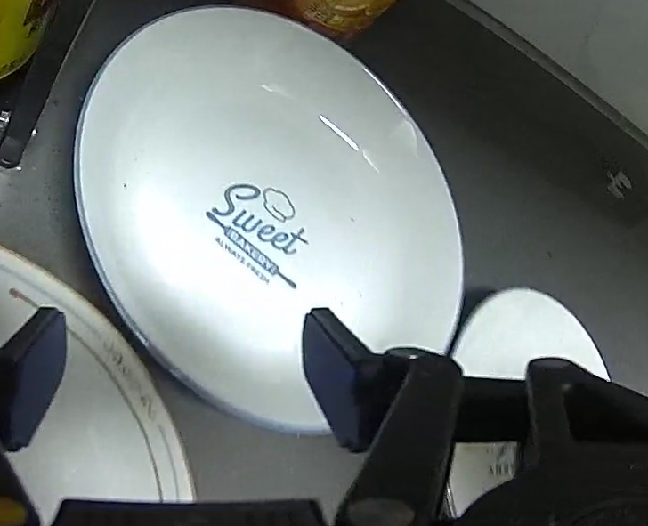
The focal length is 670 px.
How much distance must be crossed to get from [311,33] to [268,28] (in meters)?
0.025

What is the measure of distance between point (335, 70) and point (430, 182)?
75 mm

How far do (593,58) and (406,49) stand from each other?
151 mm

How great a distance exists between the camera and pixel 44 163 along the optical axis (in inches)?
9.93

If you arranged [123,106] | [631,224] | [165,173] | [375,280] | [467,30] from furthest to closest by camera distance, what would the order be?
1. [631,224]
2. [467,30]
3. [375,280]
4. [165,173]
5. [123,106]

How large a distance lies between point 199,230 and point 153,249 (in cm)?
2.6

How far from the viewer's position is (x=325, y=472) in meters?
0.287

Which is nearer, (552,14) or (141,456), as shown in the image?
(141,456)

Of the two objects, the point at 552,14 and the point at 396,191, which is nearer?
the point at 396,191

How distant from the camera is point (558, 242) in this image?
463 mm

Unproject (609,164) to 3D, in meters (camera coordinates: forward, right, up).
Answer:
(0.537, 0.251, 0.076)

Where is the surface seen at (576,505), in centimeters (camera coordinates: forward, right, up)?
(6.6, 2.8, -2.7)

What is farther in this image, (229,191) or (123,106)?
(229,191)

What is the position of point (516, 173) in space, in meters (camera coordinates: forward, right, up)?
(0.458, 0.139, 0.059)

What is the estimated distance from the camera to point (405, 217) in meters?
0.334

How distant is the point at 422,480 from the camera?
7.4 centimetres

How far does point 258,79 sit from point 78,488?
20.1 cm

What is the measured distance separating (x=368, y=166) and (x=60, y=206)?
0.513 feet

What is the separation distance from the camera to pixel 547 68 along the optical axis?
450 millimetres

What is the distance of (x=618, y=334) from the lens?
1.574 ft

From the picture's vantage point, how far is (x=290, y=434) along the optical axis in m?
0.282

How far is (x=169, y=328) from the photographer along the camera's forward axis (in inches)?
9.63

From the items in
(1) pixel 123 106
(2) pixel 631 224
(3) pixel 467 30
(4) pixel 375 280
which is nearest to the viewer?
(1) pixel 123 106
